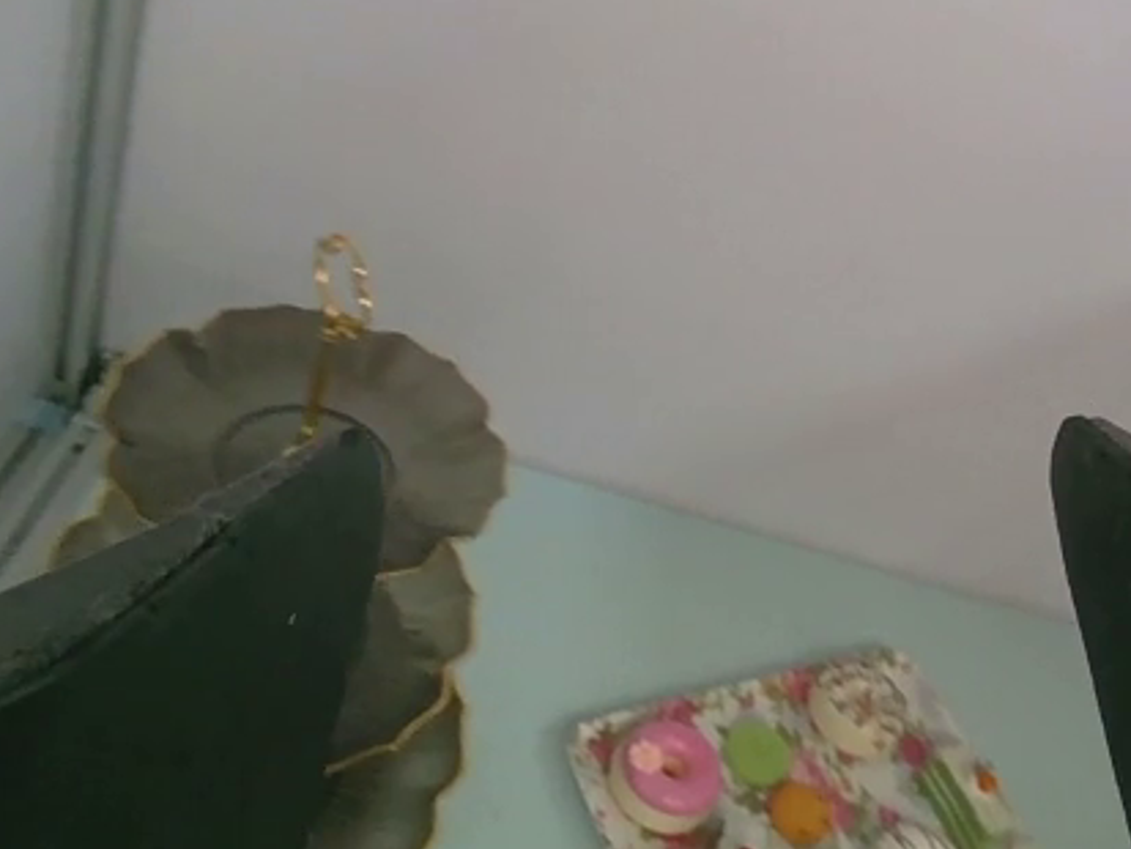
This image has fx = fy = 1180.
Edge to edge, the small toy cake at (664,776) spans 69 mm.
From where the picture was taken, the flowered rectangular tray is about 813 mm away.
